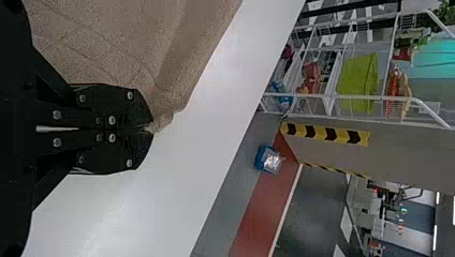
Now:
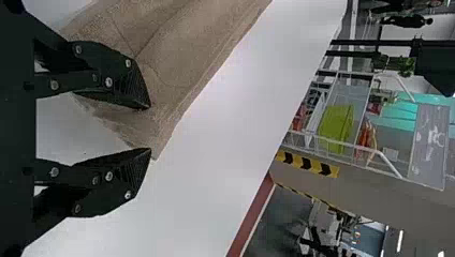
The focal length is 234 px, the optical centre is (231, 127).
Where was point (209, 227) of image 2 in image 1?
[154, 176]
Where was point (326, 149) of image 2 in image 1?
[350, 110]
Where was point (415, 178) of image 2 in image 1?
out of view
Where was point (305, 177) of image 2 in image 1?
[331, 149]
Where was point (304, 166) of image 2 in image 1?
[328, 137]
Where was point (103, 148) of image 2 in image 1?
out of view
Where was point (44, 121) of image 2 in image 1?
out of view
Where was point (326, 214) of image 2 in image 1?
[365, 192]
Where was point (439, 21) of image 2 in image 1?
out of view
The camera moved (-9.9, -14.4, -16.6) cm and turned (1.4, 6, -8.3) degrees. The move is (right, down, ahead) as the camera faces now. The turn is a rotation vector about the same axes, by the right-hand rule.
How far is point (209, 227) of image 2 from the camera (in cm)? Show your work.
Match in image 1: (154, 176)
Lens distortion: small
Without the rotation = (154, 176) rotated by (-1.4, -6, 8.3) degrees = (118, 170)
Disparity in x = 118 - 209 = -91 px
Pixels from centre = 118 - 231 = -113 px
Depth = (focal length * move right - pixels from centre * move ahead) / disparity = (234 * (-9.9) - (-113) * (-16.6)) / (-91) = (-2316.6 - 1875.8) / (-91) = -4192.4 / (-91) = 46.1 cm
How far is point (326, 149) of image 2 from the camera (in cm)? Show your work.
Match in image 1: (350, 110)
Lens distortion: small
Without the rotation = (350, 110) rotated by (-1.4, -6, 8.3) degrees = (321, 131)
Disparity in y = 131 - 149 = -18 px
Pixels from centre = 131 - 127 = 4 px
Depth = (focal length * move down - pixels from centre * move ahead) / disparity = (234 * (-14.4) - 4 * (-16.6)) / (-18) = (-3369.6 - (-66.4)) / (-18) = -3303.2 / (-18) = 183.5 cm
